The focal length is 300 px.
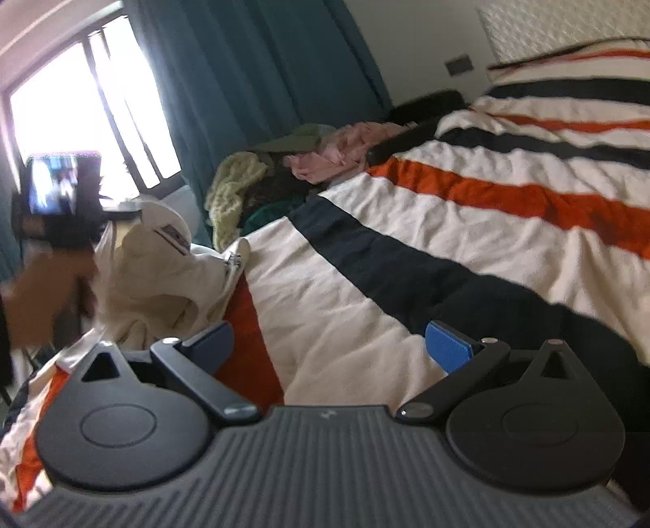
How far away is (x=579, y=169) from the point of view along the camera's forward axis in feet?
1.042

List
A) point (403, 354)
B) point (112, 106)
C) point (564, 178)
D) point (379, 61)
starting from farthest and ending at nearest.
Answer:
1. point (379, 61)
2. point (112, 106)
3. point (564, 178)
4. point (403, 354)

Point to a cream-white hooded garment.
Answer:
[159,280]

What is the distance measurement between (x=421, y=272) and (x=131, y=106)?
76.95 inches

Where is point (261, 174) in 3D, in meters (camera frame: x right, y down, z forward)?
(-0.325, -0.367, 1.355)

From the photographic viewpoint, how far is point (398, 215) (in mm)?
462

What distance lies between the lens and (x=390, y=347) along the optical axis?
0.727 feet

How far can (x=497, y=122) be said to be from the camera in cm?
59.3

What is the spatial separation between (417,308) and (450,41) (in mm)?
1566

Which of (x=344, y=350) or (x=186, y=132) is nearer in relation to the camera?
(x=344, y=350)

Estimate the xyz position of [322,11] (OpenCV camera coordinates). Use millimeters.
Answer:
(-60, -1621, 1546)

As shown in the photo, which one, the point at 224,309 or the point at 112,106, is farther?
the point at 112,106

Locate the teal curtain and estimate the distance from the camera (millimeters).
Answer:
[252,81], 1507 millimeters

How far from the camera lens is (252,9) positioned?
54.54 inches

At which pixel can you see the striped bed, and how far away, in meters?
(466, 227), 0.342 meters

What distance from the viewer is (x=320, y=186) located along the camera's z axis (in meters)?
1.284

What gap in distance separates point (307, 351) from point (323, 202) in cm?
40.5

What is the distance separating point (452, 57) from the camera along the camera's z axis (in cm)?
125.2

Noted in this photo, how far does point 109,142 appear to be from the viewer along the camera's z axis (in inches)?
55.56

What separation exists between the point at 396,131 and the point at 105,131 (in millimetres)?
1721
